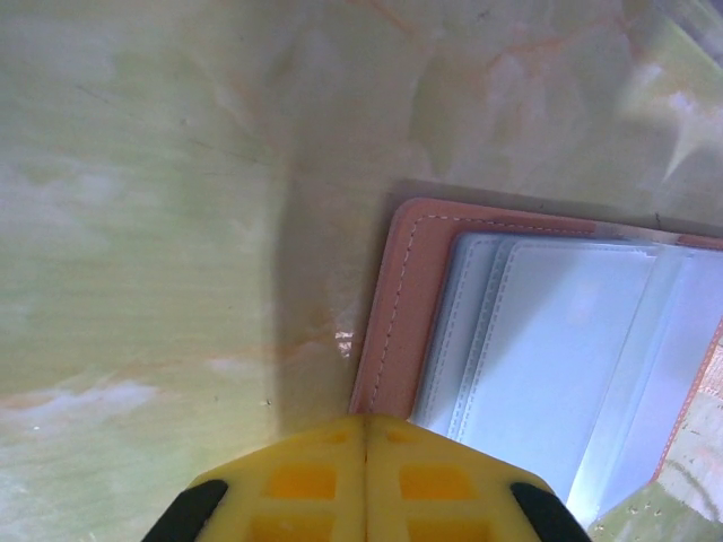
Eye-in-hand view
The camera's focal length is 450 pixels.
Q1. Is it the case that point (119,504) lies farther from the camera than point (715,145)? (yes/no)
A1. no

Q2. does point (83,264) sit closer to the lens than point (589,221) does
(yes/no)
A2. yes

Q3. I need to know: is point (253,279) over 4 centimetres from the camera? (yes/no)
A3. yes

Q4. Which one is more in the foreground, point (415,226) or point (174,156)?
A4. Point (174,156) is the nearer one.

Q5. Let me check the distance from point (253,279) to point (83,264). In centimeters, please.
A5. Approximately 2.4 centimetres.

